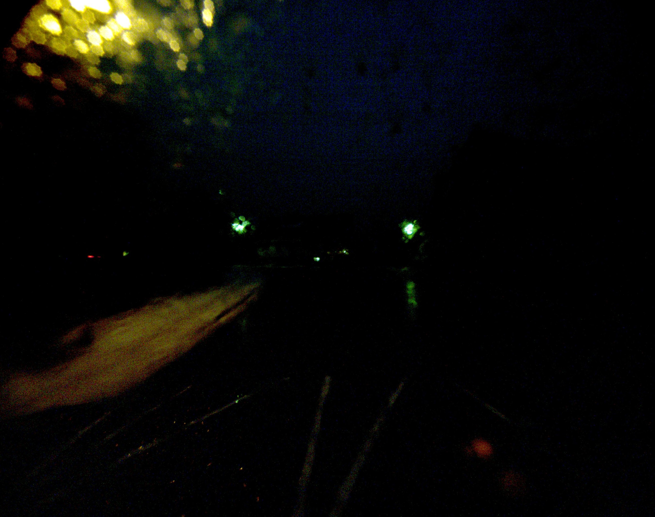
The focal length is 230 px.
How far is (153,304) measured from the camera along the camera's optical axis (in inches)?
281

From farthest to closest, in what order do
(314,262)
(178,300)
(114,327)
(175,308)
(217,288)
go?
(314,262) > (217,288) > (178,300) > (175,308) > (114,327)

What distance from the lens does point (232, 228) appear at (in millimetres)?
42468

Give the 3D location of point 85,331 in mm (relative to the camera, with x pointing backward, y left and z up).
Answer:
(-5088, 5386, -1558)

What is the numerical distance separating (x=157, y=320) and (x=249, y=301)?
343 cm

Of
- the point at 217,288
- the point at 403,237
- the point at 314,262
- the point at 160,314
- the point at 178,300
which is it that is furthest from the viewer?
the point at 403,237

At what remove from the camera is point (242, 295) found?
958 cm

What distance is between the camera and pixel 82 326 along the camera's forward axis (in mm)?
5060

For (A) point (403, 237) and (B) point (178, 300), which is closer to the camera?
(B) point (178, 300)

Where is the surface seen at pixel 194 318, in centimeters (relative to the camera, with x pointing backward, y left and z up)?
(-611, 358, -152)

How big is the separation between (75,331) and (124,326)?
0.90 metres

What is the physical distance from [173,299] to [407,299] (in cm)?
831

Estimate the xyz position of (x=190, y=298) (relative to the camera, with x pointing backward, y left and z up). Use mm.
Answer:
(-8341, 5022, -1370)

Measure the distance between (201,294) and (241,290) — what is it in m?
2.19

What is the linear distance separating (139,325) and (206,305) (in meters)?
2.05

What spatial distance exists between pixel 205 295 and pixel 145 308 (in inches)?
99.0

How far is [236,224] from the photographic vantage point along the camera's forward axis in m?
46.3

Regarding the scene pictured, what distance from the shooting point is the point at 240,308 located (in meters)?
7.66

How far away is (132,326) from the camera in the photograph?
5.25 meters

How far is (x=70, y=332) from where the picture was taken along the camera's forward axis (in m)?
4.80

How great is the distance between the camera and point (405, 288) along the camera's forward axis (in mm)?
10778

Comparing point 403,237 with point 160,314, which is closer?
point 160,314

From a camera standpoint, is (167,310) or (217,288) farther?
(217,288)
